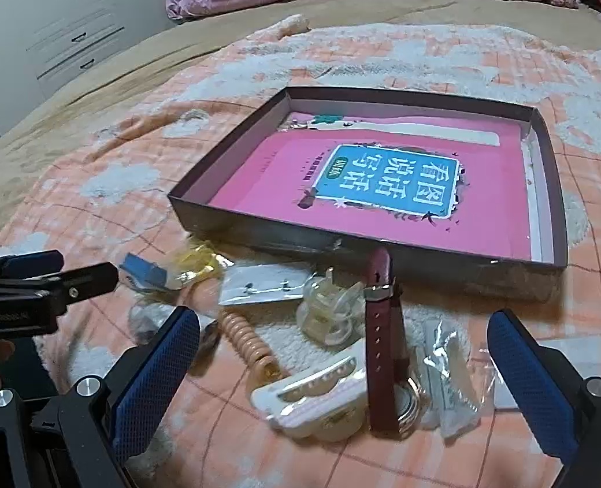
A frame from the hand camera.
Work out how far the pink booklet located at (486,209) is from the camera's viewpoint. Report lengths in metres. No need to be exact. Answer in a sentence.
In this image, the depth of the pink booklet located at (486,209) is roughly 0.26 m.
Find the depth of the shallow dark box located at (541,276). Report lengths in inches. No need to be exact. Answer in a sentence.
The z-distance from the camera to the shallow dark box located at (541,276) is 7 in.
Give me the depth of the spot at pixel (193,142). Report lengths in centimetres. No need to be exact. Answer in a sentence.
The spot at pixel (193,142) appears at a camera distance of 43 cm.
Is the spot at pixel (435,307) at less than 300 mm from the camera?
yes
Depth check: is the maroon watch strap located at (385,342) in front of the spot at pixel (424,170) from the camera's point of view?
yes
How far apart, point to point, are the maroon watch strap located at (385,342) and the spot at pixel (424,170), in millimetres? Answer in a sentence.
Taking depth into account, the maroon watch strap located at (385,342) and the spot at pixel (424,170) are 190 mm apart.
